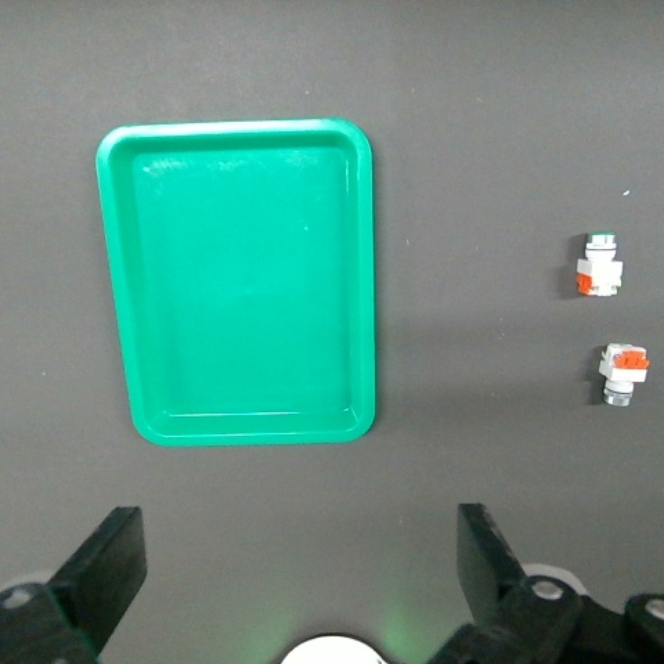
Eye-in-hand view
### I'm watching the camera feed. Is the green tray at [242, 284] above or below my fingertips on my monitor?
In the 2D image, the green tray at [242, 284] is above the fingertips.

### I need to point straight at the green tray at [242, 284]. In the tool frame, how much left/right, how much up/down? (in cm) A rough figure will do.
Aligning the claw with the green tray at [242, 284] in the tool frame takes 9 cm to the left and 8 cm up.

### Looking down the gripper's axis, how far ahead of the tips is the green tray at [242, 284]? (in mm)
412 mm.

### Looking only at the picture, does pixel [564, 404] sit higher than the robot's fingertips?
Yes.

